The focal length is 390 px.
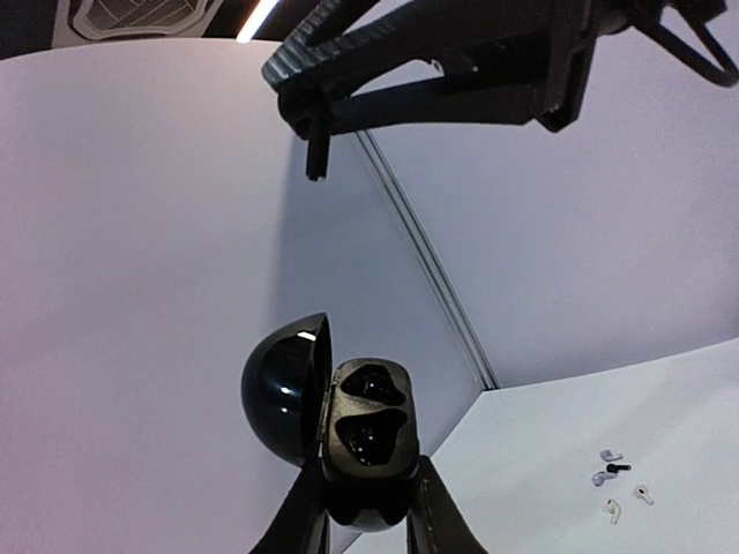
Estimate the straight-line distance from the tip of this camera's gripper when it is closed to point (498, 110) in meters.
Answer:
0.11

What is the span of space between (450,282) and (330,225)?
313 mm

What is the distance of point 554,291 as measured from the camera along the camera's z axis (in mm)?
714

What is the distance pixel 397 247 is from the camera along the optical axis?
0.83 meters

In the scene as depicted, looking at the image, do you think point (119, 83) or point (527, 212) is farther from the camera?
point (527, 212)

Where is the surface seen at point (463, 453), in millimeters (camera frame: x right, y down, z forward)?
(177, 331, 649)

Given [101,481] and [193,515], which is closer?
[101,481]

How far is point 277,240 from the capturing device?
2.093 feet

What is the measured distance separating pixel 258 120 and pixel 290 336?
0.68 m

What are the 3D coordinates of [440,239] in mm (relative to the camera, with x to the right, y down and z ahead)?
(162, -69, 850)

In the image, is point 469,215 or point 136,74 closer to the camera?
point 136,74

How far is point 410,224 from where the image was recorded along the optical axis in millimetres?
866

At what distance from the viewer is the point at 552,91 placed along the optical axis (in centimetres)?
10.6

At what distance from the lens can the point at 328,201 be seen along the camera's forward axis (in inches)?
29.28

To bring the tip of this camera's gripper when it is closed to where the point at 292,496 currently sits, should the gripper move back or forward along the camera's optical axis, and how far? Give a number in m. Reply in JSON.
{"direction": "back", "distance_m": 0.020}

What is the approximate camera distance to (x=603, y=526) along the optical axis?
1.073ft

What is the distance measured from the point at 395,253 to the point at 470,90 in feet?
2.36

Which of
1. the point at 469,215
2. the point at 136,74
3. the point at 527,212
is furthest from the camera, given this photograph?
the point at 469,215

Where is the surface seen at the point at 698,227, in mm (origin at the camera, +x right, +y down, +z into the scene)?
(553, -72, 491)

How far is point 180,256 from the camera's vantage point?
1.703ft

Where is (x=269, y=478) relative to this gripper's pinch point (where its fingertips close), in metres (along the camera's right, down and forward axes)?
(-0.139, 0.245, 0.407)

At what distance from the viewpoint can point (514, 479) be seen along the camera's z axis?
1.651 feet

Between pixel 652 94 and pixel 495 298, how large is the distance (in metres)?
0.52

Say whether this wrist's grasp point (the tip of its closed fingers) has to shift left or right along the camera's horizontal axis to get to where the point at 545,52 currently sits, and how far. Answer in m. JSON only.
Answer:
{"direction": "right", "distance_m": 0.051}

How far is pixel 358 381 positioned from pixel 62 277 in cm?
49.1

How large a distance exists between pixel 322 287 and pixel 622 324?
569 millimetres

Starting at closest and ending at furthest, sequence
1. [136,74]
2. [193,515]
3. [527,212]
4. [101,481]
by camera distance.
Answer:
1. [101,481]
2. [193,515]
3. [136,74]
4. [527,212]
